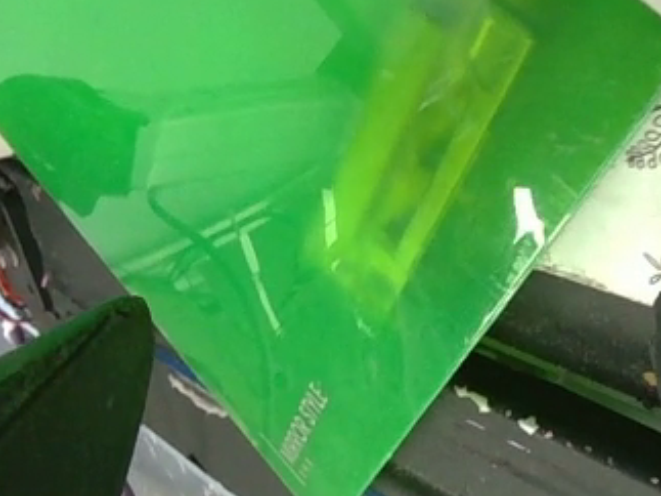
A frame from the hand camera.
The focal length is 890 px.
Query: distance camera point (x=496, y=460)
Result: 22.4 cm from the camera.
Query: Please compute the straight-line distance between point (x=631, y=347) and point (x=629, y=107).
Result: Looks like 6.7 cm.
Query: distance camera point (x=359, y=232)
Result: 19.3 cm, roughly.
Query: Is point (x=631, y=347) more than 30 cm from where the picture was taken? True or false?
Result: false
Query: Tell me the distance between the camera and point (x=250, y=97).
Result: 20.3 cm or so.
Query: Give me the range from the camera to point (x=340, y=451).
Result: It's roughly 24.8 cm from the lens.
